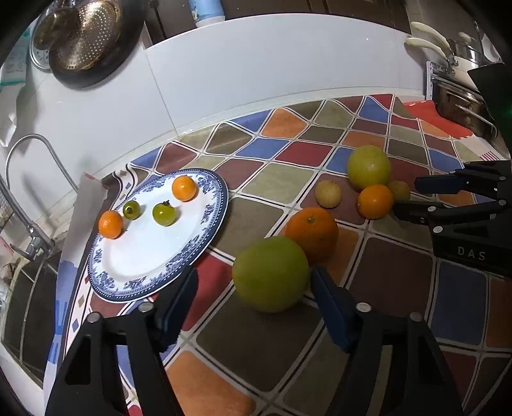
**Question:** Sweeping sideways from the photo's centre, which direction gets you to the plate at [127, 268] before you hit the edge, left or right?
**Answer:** left

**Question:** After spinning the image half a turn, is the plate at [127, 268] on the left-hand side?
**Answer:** no

